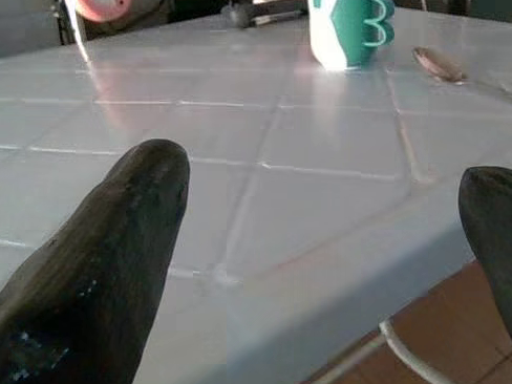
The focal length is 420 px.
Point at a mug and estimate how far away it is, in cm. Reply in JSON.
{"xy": [348, 12], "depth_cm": 45.1}
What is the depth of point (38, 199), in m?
0.289
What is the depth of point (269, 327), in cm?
18.1
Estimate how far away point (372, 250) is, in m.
0.221
